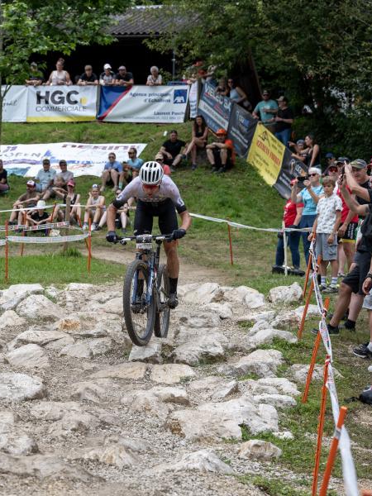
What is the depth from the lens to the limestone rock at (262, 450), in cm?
624.6
